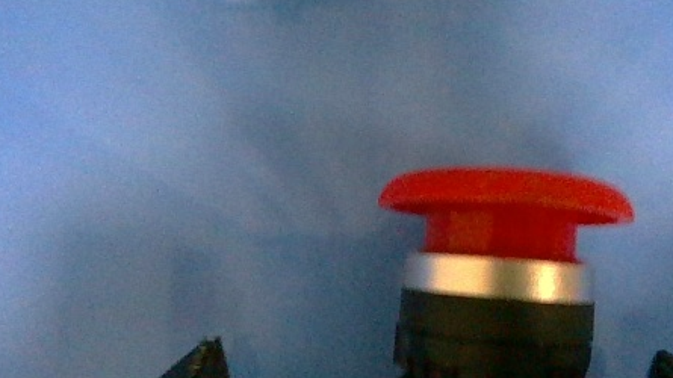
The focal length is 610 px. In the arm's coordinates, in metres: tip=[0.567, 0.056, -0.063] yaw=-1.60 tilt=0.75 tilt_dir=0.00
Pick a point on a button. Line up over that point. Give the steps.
Button: at (507, 198)
Where the gripper would land: (424, 346)
Error right in the image: about 0.009 m
Error up in the image: about 0.019 m
Image right, in the arm's axes = (cos(yaw), sin(yaw)) = (cos(-1.60), sin(-1.60)) = (-0.029, -1.000)
Image up, in the arm's axes = (-sin(yaw), cos(yaw)) = (1.000, -0.029)
Move = error right * image right + error up * image up = 0.009 * (-0.029, -1.000) + 0.019 * (1.000, -0.029) = (0.019, -0.010) m
New position = tip + move = (0.567, 0.056) + (0.019, -0.010) = (0.586, 0.046) m
Distance to move = sqrt(0.019^2 + (-0.010)^2) = 0.021 m
Lined up before moving (within 0.02 m)? 0.021 >= 0.02, so no
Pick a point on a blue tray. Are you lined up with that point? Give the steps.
Blue tray: at (86, 148)
Where the gripper would land: (424, 346)
Error right in the image: about -0.066 m
Error up in the image: about 0.037 m
Image right, in the arm's axes = (cos(yaw), sin(yaw)) = (cos(-1.60), sin(-1.60)) = (-0.029, -1.000)
Image up, in the arm's axes = (-sin(yaw), cos(yaw)) = (1.000, -0.029)
Move = error right * image right + error up * image up = -0.066 * (-0.029, -1.000) + 0.037 * (1.000, -0.029) = (0.039, 0.065) m
New position = tip + move = (0.567, 0.056) + (0.039, 0.065) = (0.606, 0.121) m
Distance to move = sqrt(0.039^2 + 0.065^2) = 0.076 m
Lined up (within 0.02 m)? 0.076 >= 0.02, so no
